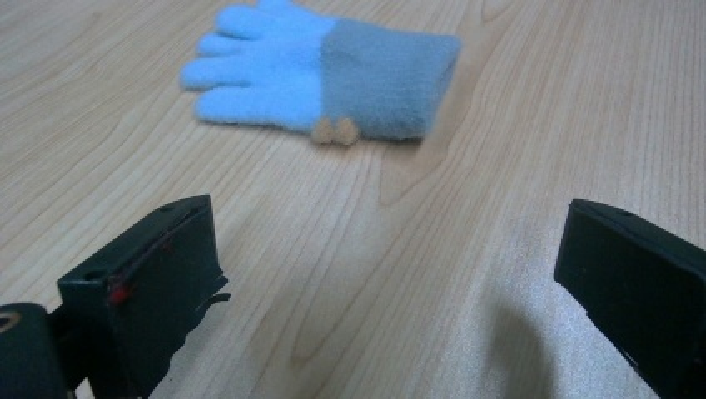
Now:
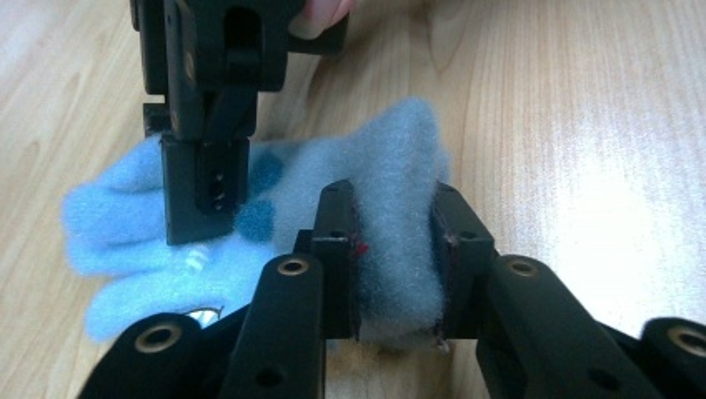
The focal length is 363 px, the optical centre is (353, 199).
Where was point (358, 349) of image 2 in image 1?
[370, 148]
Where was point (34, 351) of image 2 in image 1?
[112, 99]
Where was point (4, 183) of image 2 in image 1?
out of view
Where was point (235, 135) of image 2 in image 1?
moved
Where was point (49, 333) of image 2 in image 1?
[127, 91]
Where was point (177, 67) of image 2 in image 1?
moved
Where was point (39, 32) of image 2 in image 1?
out of view
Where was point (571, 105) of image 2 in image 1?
[569, 61]
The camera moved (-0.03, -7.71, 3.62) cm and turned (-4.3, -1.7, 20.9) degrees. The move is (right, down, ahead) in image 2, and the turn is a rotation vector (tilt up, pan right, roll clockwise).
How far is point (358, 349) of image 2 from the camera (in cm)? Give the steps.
In image 1: (370, 148)
Lens distortion: small
With the camera's turn undone = (370, 148) rotated by (4.3, 1.7, -20.9) degrees = (356, 116)
Shift in y = 116 - 349 = -233 px
Pixels from centre = 116 - 199 = -83 px
Depth = (focal length × move down - pixels from centre × move ahead) / shift = (363 × (-7.71) - (-83) × 3.62) / (-233) = (-2798.73 - (-300.46)) / (-233) = -2498.27 / (-233) = 10.7 cm
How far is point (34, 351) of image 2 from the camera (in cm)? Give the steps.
In image 1: (112, 99)
Lens distortion: small
With the camera's turn undone = (112, 99) rotated by (4.3, 1.7, -20.9) degrees = (99, 163)
Shift in y = 163 - 351 = -188 px
Pixels from centre = 163 - 199 = -36 px
Depth = (focal length × move down - pixels from centre × move ahead) / shift = (363 × (-7.71) - (-36) × 3.62) / (-188) = (-2798.73 - (-130.32)) / (-188) = -2668.41 / (-188) = 14.2 cm
